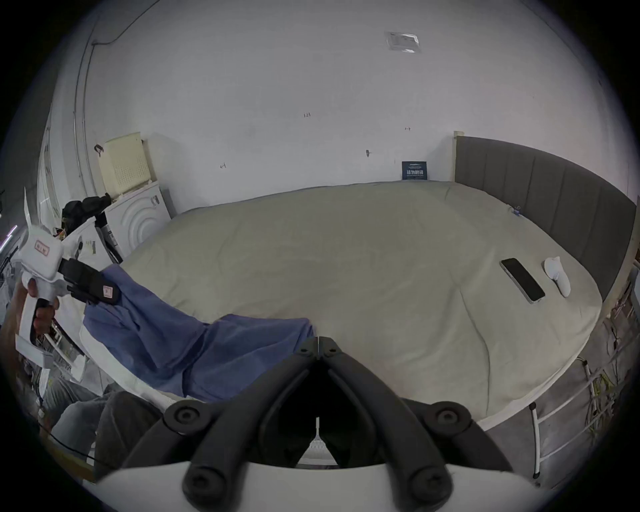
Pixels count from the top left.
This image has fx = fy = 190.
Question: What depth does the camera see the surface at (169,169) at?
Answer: 1130 mm

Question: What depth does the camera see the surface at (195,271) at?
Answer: 486 mm

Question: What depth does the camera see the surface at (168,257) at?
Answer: 602 mm

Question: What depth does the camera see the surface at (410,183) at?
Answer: 966 mm

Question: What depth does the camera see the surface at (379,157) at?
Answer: 1047 mm

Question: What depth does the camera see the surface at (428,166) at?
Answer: 1032 mm

